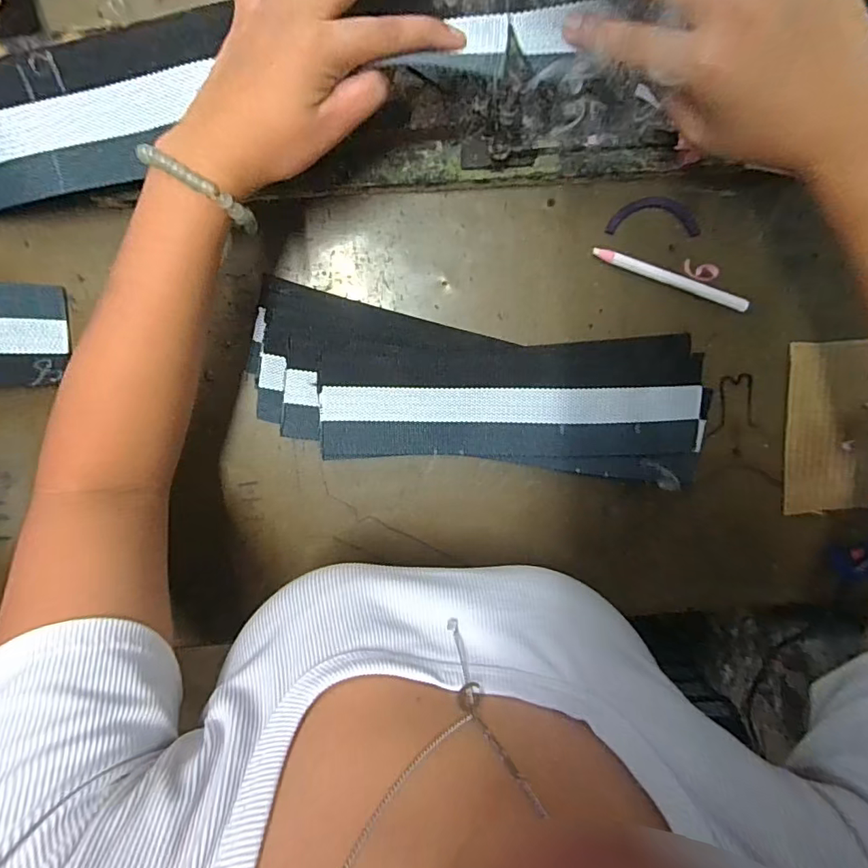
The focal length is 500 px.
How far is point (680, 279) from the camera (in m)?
0.367
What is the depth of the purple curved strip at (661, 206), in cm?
36.8
